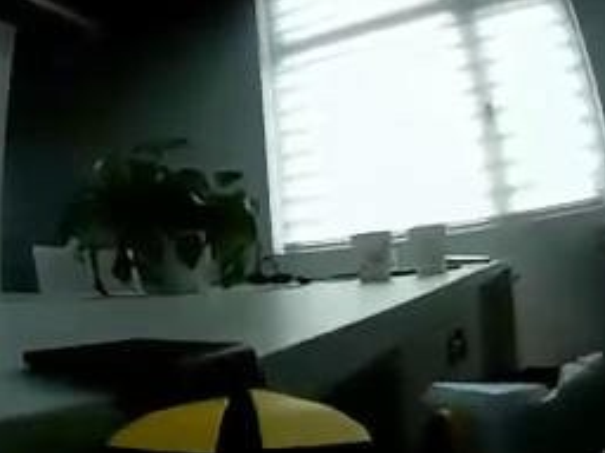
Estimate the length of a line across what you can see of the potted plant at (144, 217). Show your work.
Actual size ≈ 39.8 cm
Endpoints: (64, 217), (256, 217)
Size in pixels = 256 - 64 = 192 px
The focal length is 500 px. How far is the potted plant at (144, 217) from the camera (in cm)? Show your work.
Distance = focal length · actual size / size in pixels = 500 · 39.8 / 192 = 103.6 cm
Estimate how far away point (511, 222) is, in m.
1.908
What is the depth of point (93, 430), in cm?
9.1
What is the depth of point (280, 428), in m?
0.083
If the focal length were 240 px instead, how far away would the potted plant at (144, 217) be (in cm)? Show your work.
Distance = focal length · actual size / size in pixels = 240 · 39.8 / 192 = 49.8 cm
